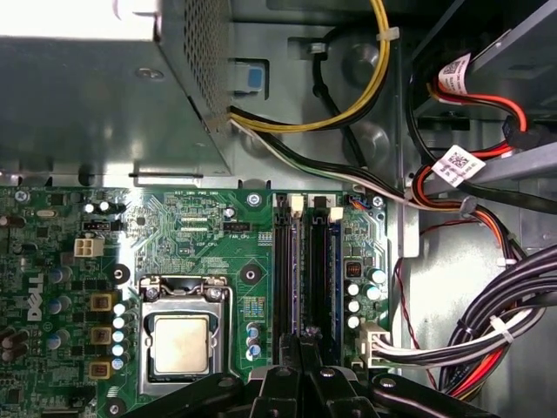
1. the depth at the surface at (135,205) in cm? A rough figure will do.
The depth is 20 cm.
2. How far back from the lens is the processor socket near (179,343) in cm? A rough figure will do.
About 19 cm.
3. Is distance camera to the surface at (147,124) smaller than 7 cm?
No.
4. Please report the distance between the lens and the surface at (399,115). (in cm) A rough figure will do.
It's roughly 22 cm from the lens.
